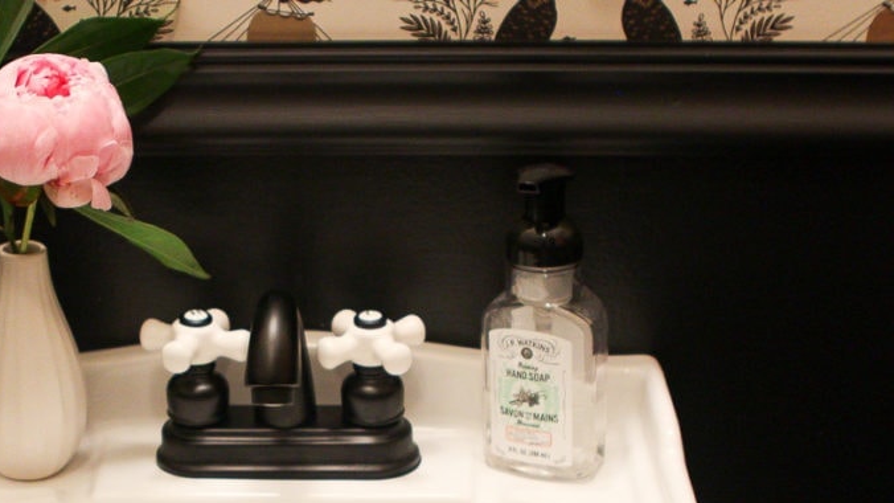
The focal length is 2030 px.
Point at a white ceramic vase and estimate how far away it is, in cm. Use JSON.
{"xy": [24, 372], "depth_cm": 120.0}
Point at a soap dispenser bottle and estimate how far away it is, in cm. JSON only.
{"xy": [545, 346], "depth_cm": 118.3}
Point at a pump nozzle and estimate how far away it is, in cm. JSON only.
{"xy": [545, 220], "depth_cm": 115.8}
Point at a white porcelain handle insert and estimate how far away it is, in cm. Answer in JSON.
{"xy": [193, 339], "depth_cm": 121.9}
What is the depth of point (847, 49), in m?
1.19
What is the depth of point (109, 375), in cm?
129.2
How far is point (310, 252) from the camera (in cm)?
127.7
